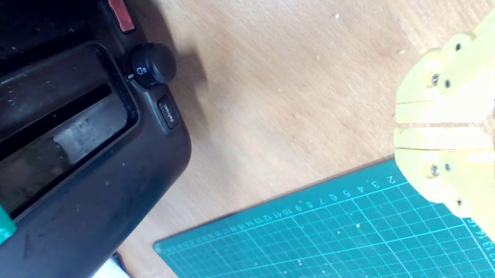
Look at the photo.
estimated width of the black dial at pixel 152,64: 4.3 centimeters.
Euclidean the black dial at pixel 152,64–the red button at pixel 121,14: 5.9 centimeters.
